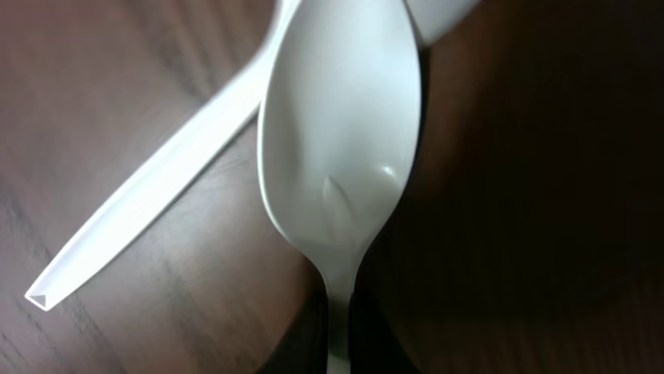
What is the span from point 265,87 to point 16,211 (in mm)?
80

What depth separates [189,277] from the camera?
9.8cm

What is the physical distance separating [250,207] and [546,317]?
0.09m

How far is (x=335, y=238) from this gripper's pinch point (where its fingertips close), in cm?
2.0

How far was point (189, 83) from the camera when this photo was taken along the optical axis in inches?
3.19

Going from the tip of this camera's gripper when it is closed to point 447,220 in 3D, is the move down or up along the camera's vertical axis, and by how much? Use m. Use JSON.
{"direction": "up", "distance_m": 0.025}

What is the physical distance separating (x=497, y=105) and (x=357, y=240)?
48mm

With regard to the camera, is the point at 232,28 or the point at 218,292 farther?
the point at 218,292

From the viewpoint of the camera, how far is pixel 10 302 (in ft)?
0.34

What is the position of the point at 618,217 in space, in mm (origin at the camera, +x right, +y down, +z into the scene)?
(75, 8, 87)

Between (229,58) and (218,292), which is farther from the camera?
(218,292)

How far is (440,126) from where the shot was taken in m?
0.08

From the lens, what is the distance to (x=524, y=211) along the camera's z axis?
8.8 cm

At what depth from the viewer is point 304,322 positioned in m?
0.07

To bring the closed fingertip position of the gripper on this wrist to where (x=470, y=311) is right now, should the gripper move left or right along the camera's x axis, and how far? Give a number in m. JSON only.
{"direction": "right", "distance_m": 0.041}

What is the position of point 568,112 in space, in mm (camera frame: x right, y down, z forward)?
(56, -18, 80)

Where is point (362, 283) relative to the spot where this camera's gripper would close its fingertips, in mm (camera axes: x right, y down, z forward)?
(9, -6, 1)

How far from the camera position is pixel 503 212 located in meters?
0.09

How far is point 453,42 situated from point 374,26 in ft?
0.06

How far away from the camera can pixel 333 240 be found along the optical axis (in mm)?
91

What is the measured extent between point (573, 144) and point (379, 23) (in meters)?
0.06

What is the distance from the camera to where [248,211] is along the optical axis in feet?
0.30

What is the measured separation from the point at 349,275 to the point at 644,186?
7.9 cm

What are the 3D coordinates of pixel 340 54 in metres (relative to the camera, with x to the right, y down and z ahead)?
(0.001, -0.030, 0.075)
